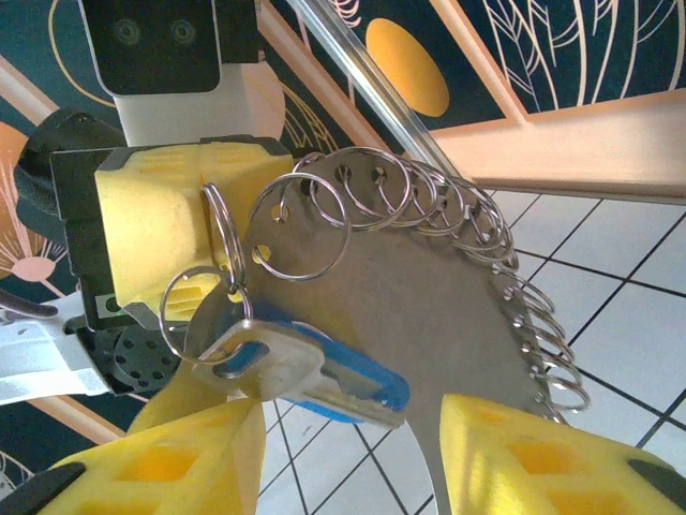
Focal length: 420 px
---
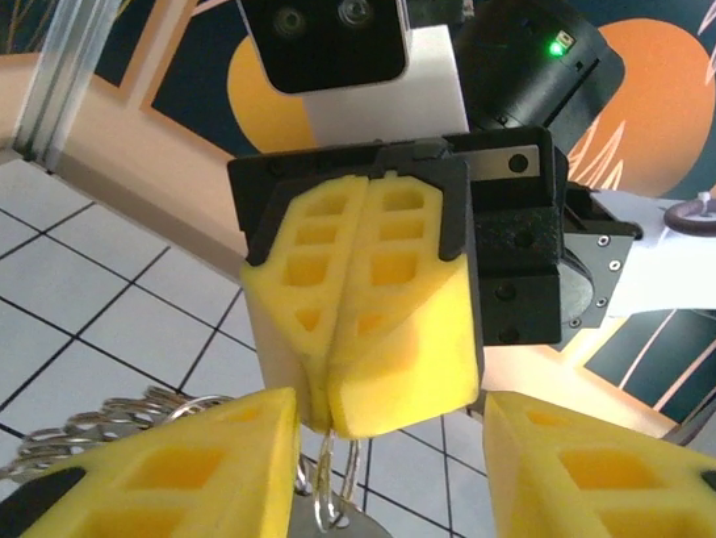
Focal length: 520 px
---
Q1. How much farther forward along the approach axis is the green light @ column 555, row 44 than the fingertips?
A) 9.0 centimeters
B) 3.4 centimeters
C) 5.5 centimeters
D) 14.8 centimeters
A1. D)

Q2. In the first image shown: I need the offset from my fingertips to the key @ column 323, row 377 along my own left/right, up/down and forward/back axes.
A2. Left by 0.7 centimeters, then up by 0.4 centimeters, then forward by 0.9 centimeters

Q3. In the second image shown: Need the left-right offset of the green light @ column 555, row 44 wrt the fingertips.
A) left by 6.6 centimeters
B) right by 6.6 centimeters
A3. B)

